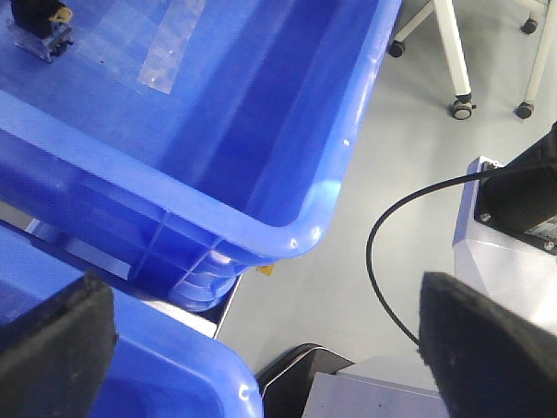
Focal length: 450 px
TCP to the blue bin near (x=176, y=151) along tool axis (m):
0.274
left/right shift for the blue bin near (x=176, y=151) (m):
0.067 to the left
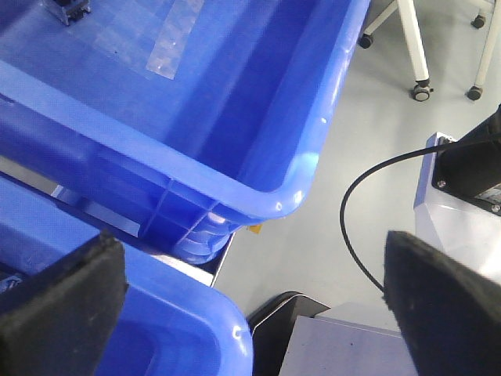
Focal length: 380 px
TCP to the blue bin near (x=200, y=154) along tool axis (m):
0.264
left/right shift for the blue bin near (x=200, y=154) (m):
0.045 to the left
